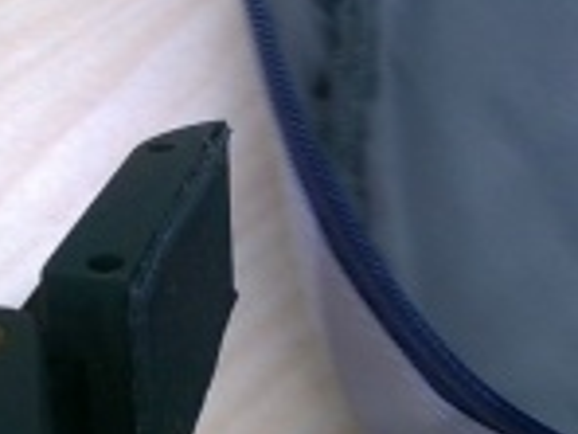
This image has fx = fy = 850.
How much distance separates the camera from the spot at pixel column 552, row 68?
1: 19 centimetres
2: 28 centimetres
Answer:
1
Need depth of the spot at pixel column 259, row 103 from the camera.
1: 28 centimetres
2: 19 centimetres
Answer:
2
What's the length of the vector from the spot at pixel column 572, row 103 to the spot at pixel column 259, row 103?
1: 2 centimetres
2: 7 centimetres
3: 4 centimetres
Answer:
2
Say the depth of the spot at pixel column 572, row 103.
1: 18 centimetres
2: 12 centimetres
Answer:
1
